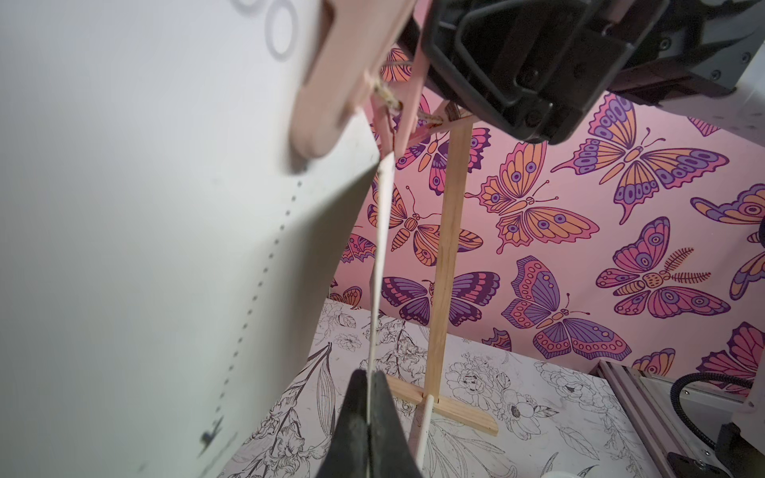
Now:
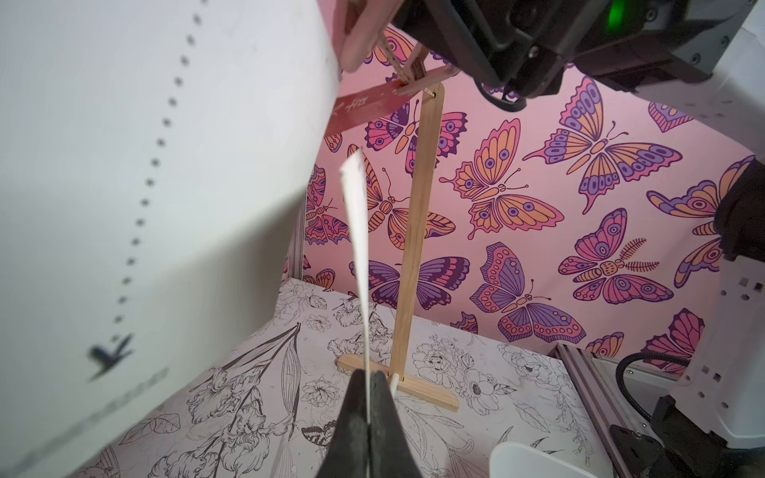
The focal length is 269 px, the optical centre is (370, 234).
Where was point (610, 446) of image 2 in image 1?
[669, 476]
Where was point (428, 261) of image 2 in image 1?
[456, 277]
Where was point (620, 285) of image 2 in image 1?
[667, 297]
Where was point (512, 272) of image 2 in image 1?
[545, 286]
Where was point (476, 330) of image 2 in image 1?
[509, 347]
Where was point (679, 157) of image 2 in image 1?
[725, 161]
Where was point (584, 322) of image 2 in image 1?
[628, 338]
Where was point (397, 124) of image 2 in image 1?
[420, 143]
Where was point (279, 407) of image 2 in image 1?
[316, 430]
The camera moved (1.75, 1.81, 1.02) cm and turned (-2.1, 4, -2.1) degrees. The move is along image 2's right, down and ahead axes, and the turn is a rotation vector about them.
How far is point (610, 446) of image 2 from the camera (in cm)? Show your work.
Same point in image 1: (669, 476)
Lens distortion: small, but non-square pixels can throw off triangulation
Estimated depth ≈ 43.2 cm
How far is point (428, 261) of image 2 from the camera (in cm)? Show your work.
Same point in image 1: (456, 277)
Lens distortion: small
With the camera's turn undone = (456, 277) rotated by (2.1, -4, 2.1) degrees = (434, 269)
Disparity in y = 269 − 261 = 8 px, too small to triangulate
Estimated depth ≈ 70.9 cm
